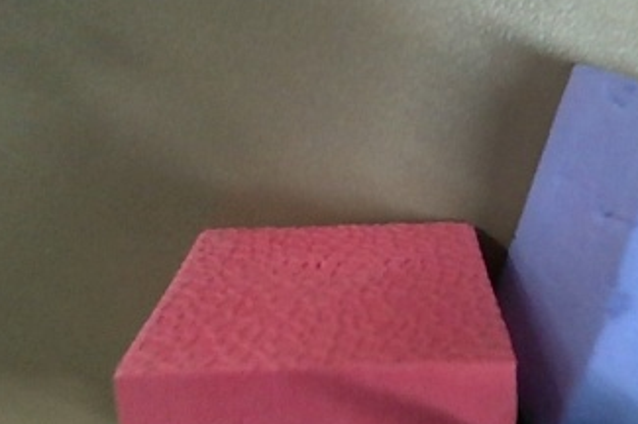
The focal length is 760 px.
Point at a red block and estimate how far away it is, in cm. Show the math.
Location: (317, 381)
Edge pixels: (120, 415), (515, 415)
Size in the image = 515 - 120 = 395 px
Actual size ≈ 5.8 cm
Depth = focal length · actual size / size in the image = 760 · 5.8 / 395 = 11.2 cm
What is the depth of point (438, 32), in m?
0.159
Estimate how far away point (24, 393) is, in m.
0.173
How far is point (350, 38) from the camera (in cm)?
15.9
